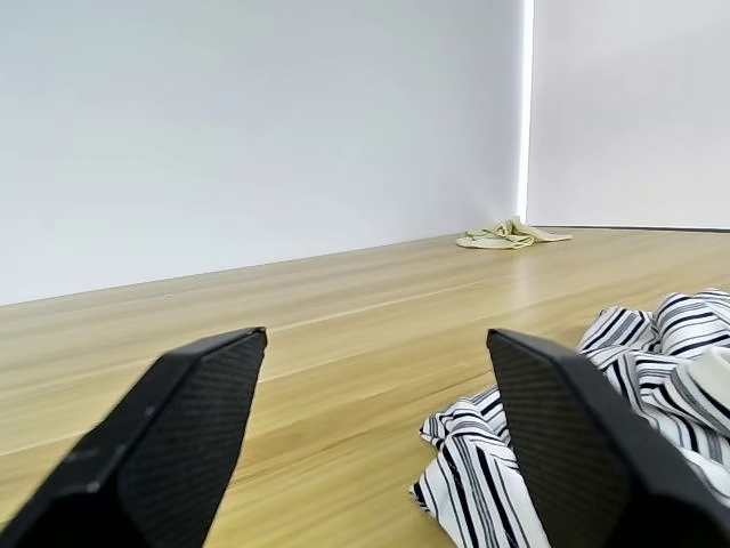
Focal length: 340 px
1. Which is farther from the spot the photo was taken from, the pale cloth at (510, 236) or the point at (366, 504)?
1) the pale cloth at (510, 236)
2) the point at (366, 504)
1
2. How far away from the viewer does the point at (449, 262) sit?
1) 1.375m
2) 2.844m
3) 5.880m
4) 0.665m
4
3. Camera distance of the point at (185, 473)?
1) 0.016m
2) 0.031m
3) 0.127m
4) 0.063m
4
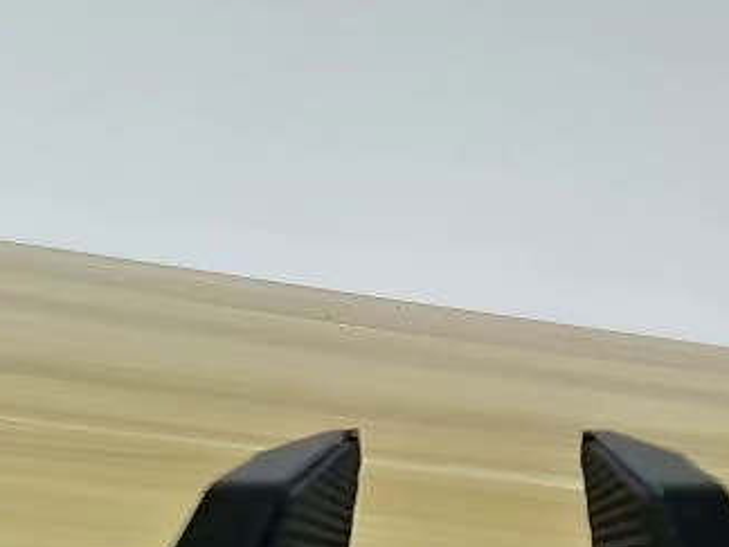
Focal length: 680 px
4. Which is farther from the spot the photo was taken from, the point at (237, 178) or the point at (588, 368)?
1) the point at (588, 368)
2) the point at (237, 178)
2
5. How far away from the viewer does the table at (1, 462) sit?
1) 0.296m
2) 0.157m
1
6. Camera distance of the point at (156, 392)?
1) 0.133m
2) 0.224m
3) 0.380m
3
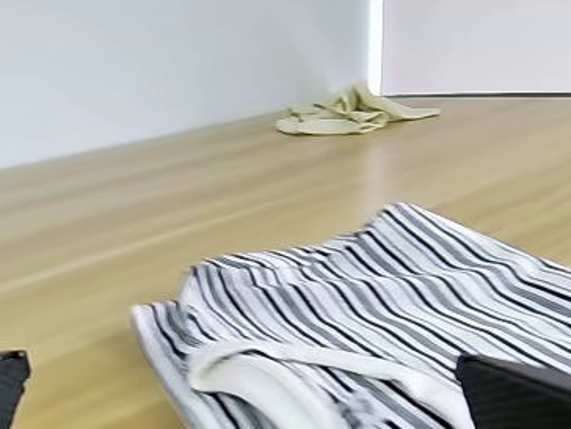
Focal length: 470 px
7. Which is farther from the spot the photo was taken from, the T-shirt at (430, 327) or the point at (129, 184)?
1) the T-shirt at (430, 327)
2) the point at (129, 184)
2
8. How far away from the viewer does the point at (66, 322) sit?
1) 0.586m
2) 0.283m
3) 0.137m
2
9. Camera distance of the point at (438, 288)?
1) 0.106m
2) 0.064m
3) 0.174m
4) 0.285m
4
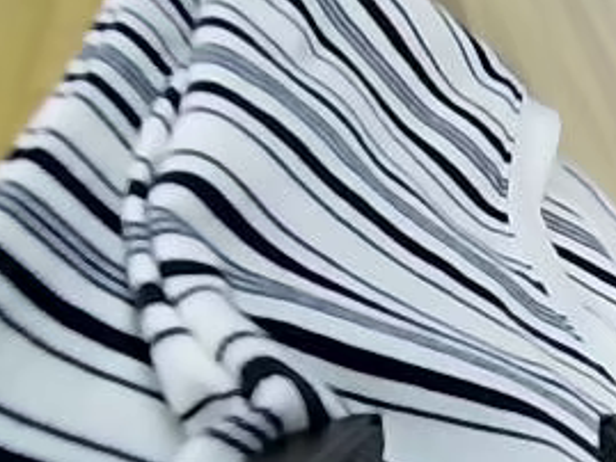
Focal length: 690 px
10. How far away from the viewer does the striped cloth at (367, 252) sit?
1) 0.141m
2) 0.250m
1
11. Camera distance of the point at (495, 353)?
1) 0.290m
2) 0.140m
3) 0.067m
2
